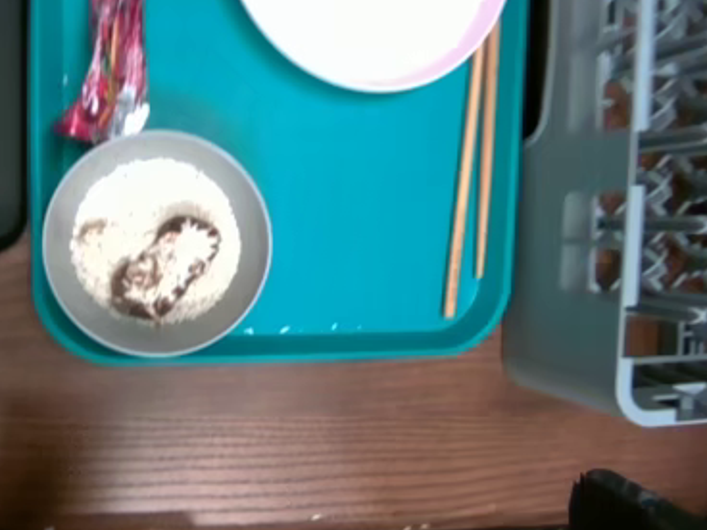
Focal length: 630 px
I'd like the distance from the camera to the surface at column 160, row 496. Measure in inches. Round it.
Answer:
About 15in
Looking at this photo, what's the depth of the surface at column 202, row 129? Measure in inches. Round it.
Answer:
About 15in
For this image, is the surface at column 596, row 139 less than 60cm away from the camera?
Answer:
Yes
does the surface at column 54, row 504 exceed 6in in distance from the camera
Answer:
Yes
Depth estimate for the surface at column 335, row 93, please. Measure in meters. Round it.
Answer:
About 0.40m
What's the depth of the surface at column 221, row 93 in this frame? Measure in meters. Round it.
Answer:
About 0.37m
